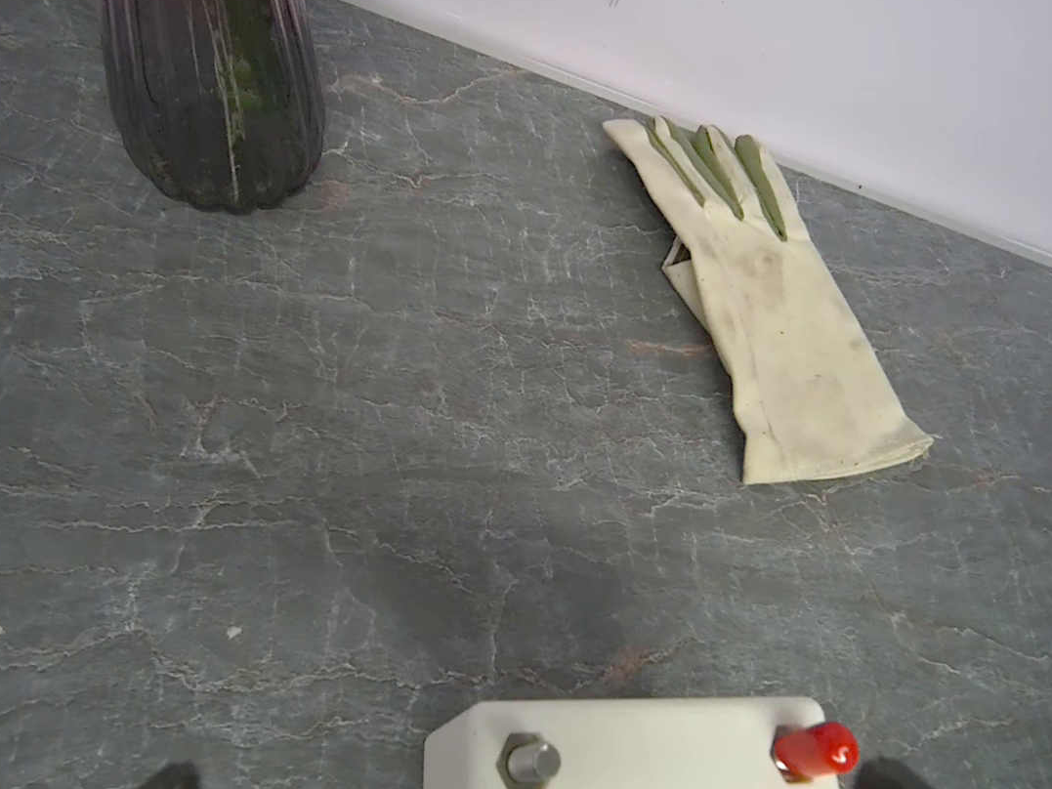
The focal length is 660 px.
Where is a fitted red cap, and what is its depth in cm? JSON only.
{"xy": [815, 750], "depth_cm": 17.7}
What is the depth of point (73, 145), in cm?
34.7
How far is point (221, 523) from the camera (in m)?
0.284
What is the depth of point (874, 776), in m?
0.090
